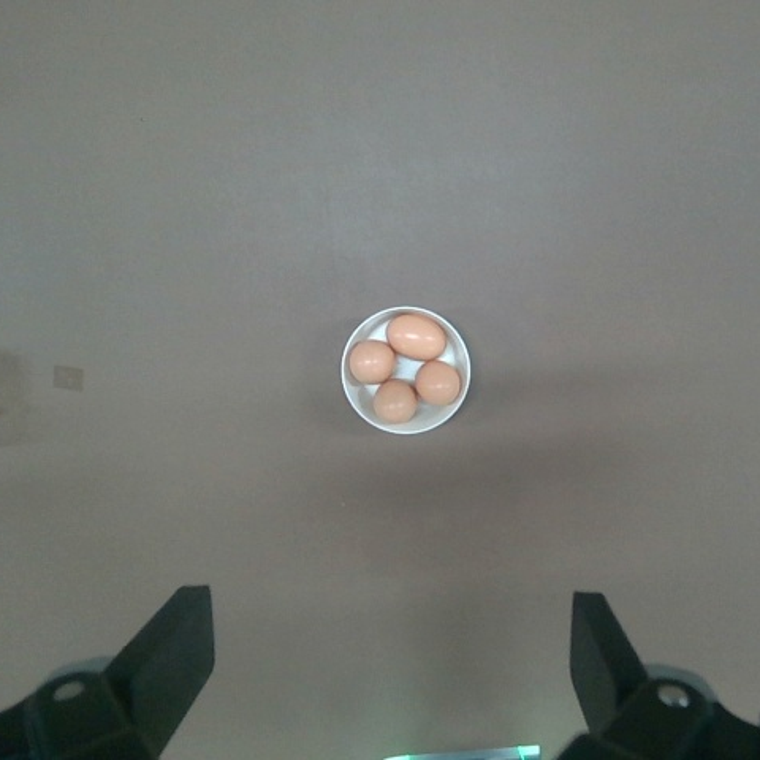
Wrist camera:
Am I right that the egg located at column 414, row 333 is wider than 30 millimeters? Yes
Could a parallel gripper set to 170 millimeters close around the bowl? Yes
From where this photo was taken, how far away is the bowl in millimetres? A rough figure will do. 585 millimeters
